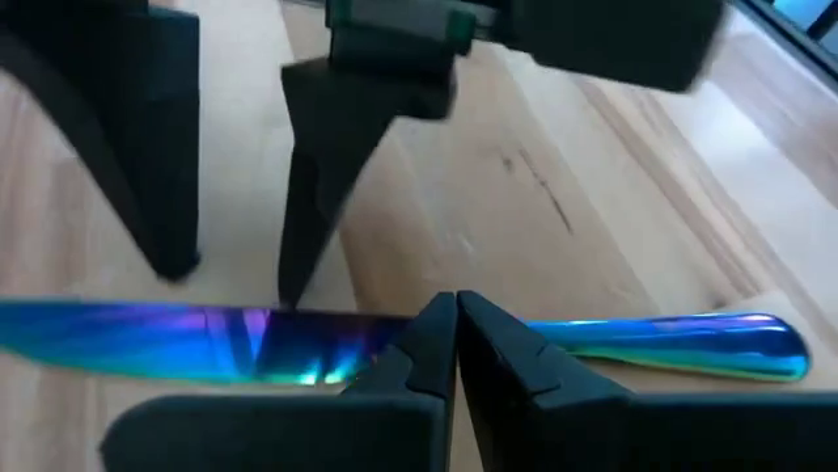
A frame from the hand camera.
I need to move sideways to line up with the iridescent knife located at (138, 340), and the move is 9 centimeters to the left.
